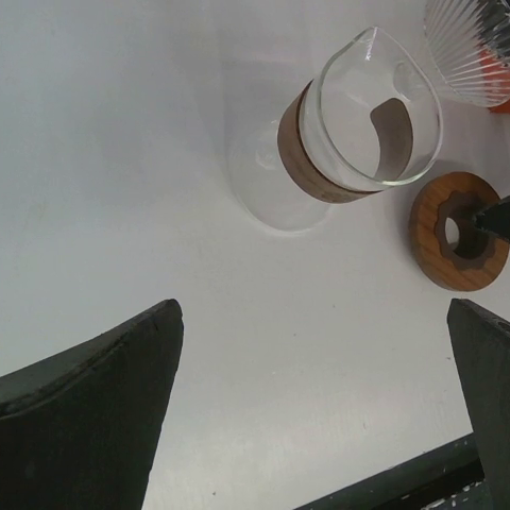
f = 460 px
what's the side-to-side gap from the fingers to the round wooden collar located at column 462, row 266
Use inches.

From here, 5 inches to the right.

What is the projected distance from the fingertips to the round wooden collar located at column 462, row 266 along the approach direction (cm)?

I'd say 15 centimeters.

